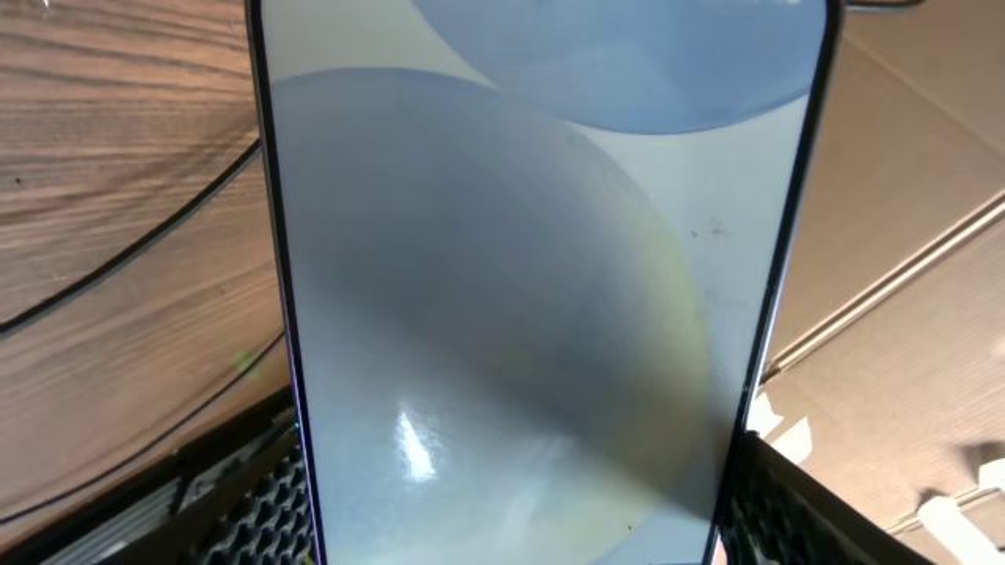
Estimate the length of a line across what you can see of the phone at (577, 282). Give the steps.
Actual size ≈ 7.3 cm
Edge pixels: (281, 282), (779, 282)
Apparent size = 779 − 281 = 498 px
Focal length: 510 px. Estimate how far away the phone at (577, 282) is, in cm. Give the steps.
Distance from the camera = focal length × actual size / apparent size = 510 × 7.3 / 498 = 7.5 cm
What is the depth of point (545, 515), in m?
0.090
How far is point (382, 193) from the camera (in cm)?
7.1
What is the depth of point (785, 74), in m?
0.063
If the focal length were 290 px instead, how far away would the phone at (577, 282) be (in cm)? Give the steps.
Distance from the camera = focal length × actual size / apparent size = 290 × 7.3 / 498 = 4.3 cm
